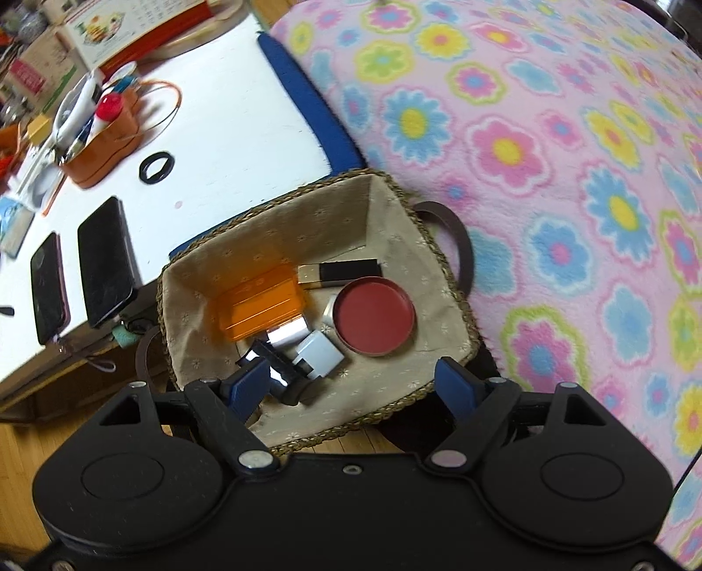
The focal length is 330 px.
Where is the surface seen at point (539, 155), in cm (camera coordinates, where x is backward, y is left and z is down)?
(-20.0, -13.6, -9.7)

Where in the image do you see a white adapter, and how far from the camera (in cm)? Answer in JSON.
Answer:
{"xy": [317, 354], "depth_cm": 28.4}

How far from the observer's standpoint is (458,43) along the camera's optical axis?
0.244 m

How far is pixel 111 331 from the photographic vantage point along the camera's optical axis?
0.336 metres

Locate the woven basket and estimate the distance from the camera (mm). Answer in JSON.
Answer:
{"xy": [444, 264], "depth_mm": 246}

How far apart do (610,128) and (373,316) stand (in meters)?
0.290

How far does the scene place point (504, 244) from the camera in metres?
0.213

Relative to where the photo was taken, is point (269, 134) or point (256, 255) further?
point (269, 134)

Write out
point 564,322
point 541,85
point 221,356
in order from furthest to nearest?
point 221,356
point 541,85
point 564,322

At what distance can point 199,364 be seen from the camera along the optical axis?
0.259 metres

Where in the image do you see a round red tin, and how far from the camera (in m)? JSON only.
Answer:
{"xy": [374, 315], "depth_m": 0.307}

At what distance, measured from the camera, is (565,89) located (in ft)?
0.698

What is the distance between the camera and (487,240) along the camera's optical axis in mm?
221

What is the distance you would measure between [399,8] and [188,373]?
0.444 meters

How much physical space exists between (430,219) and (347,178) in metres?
0.079

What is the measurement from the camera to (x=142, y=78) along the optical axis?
418mm

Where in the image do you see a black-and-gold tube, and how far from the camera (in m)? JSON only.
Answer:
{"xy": [337, 272], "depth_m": 0.321}

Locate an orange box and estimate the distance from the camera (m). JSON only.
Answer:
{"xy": [259, 307], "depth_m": 0.317}

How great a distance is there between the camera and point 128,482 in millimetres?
44

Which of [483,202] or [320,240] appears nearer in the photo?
[483,202]

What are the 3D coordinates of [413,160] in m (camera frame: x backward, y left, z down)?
(-0.253, -0.048, -0.104)

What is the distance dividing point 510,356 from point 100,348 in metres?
0.478
